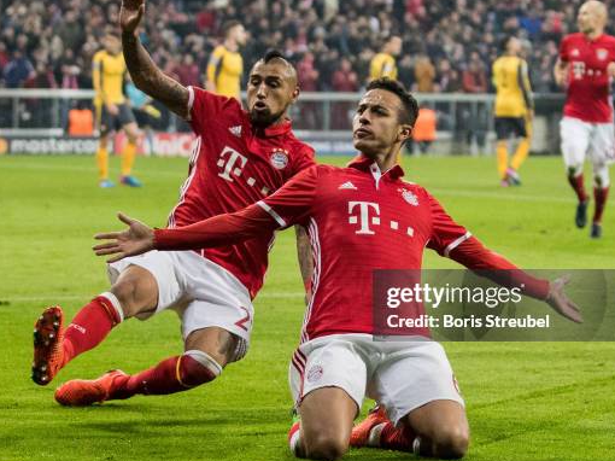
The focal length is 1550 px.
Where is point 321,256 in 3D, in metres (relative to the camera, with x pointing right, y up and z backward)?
(0.06, -0.11, -6.62)

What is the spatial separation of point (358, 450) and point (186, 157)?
996 inches

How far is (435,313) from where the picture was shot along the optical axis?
687cm

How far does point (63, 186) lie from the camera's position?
22.9m

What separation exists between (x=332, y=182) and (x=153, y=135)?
25.7 m

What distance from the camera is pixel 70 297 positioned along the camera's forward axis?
453 inches

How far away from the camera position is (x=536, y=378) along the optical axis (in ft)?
27.5

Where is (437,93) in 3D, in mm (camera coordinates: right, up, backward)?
(2939, 3103, -35001)

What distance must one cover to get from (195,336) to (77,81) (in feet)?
82.5

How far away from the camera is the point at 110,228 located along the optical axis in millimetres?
16484

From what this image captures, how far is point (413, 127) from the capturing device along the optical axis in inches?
270

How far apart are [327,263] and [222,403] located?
140 centimetres

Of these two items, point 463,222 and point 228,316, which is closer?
point 228,316

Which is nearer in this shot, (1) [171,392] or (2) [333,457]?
(2) [333,457]

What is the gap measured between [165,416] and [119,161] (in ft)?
74.3

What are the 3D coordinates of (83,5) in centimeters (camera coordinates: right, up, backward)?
(-480, 483, -3310)

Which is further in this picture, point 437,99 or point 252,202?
point 437,99

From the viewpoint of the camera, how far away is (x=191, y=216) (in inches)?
302

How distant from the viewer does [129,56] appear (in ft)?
24.4

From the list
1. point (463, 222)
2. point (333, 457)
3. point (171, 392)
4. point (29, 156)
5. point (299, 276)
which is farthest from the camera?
point (29, 156)

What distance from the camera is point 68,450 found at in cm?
635

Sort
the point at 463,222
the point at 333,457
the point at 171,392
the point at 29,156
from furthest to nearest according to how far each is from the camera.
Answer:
the point at 29,156, the point at 463,222, the point at 171,392, the point at 333,457

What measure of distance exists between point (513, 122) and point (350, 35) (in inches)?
434
